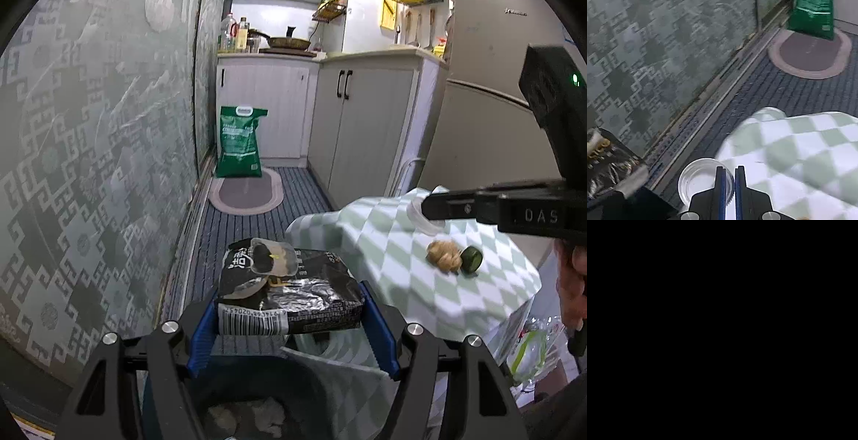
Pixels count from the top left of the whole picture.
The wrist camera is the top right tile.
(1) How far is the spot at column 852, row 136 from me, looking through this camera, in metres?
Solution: 0.214
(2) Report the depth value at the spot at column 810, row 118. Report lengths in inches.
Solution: 9.5
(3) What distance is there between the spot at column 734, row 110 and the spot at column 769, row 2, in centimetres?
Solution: 62.2
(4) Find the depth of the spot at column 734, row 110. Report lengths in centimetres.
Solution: 85.1
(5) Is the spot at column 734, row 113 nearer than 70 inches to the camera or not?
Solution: yes
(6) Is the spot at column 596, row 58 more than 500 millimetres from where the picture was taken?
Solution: no
